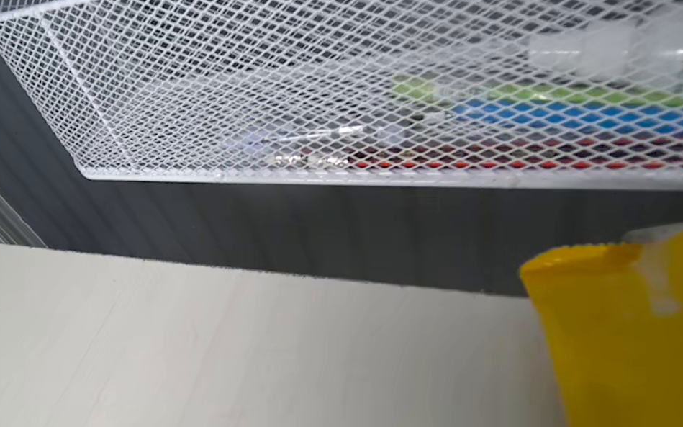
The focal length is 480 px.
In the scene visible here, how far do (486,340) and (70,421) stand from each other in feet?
0.540

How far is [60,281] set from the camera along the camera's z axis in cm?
23.9

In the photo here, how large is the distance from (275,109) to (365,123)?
1.78 inches

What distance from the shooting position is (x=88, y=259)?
0.246 m

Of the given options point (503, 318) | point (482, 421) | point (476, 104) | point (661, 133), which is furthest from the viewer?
point (476, 104)

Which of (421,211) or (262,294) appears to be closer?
(262,294)

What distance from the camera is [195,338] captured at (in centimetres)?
19.6

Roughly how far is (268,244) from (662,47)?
36.7cm

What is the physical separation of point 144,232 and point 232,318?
0.427 m

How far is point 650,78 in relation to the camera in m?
0.215

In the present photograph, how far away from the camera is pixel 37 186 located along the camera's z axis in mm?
573

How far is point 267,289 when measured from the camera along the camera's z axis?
0.207 m

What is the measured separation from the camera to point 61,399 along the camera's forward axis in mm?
188

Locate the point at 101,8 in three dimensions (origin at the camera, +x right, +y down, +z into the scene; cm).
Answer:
(-10.7, -8.5, 20.4)

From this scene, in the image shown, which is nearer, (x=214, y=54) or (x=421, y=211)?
(x=214, y=54)

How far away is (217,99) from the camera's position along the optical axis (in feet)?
0.750

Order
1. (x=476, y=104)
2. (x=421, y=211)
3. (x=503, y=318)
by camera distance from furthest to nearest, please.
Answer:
(x=421, y=211) → (x=476, y=104) → (x=503, y=318)

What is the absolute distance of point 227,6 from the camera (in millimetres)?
188

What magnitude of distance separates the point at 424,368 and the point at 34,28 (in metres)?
0.229

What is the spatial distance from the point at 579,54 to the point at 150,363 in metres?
0.210

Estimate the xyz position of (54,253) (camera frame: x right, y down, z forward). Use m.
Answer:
(-0.169, 0.021, 0.256)

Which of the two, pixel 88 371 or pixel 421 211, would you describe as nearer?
pixel 88 371

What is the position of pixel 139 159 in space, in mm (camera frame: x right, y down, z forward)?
(-118, -30, 267)
